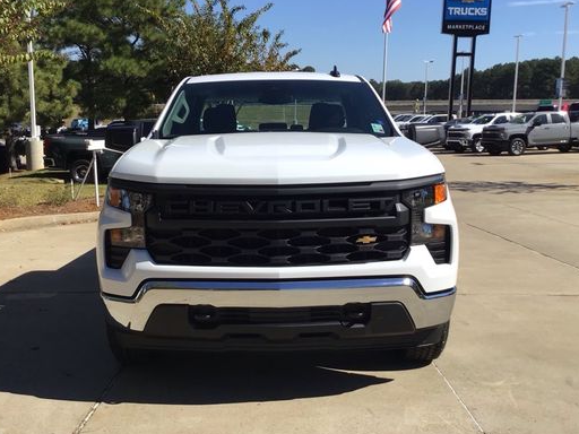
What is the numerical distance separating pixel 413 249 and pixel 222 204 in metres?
1.02

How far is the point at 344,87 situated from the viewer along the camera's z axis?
16.5 ft

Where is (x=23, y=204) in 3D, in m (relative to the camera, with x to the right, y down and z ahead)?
(-4.77, -0.23, 10.88)

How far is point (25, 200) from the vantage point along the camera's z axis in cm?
1132

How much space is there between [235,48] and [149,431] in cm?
1761

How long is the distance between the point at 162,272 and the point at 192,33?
58.7 ft

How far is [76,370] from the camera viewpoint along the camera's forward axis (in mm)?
3941

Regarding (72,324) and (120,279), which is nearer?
(120,279)

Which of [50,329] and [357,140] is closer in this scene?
[357,140]

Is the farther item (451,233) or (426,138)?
(426,138)

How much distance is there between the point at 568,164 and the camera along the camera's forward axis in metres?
19.5

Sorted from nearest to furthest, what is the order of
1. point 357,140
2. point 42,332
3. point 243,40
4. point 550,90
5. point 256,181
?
point 256,181 → point 357,140 → point 42,332 → point 550,90 → point 243,40

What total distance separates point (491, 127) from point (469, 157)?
5.83 feet

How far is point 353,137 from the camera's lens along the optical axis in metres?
4.07

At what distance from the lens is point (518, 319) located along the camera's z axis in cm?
491

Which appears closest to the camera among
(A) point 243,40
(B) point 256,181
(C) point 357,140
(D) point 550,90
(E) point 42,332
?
(B) point 256,181

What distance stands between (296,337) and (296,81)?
2529 millimetres

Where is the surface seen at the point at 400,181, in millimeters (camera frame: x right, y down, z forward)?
(577, -185, 3197)

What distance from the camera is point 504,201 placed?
1123 centimetres

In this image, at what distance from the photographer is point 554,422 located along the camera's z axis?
3.22 meters

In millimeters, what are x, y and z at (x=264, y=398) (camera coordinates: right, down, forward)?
(-148, 1054, 3545)

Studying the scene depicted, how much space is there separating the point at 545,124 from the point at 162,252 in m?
25.9

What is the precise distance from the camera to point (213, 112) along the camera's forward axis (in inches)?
181
